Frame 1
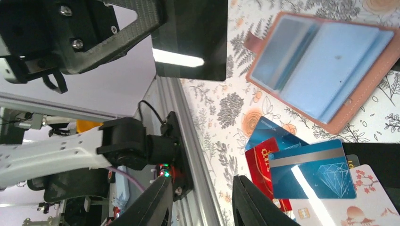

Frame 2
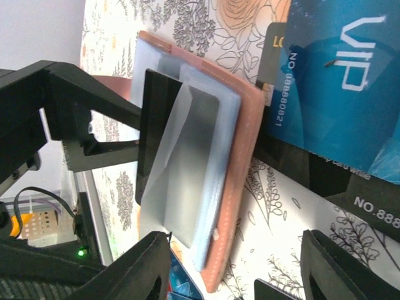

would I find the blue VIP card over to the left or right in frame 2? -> right
